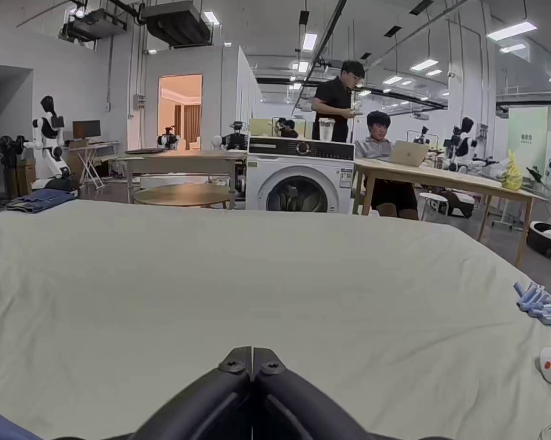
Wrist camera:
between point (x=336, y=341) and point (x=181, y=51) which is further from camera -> Of point (x=336, y=341) and point (x=181, y=51), the more remote from the camera is point (x=181, y=51).
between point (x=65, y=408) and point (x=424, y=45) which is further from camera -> Of point (x=65, y=408) and point (x=424, y=45), the more remote from the camera is point (x=424, y=45).
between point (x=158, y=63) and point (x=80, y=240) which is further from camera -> Of point (x=158, y=63) and point (x=80, y=240), the more remote from the camera is point (x=158, y=63).
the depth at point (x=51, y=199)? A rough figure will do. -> The z-distance from the camera to point (x=51, y=199) is 878 millimeters.
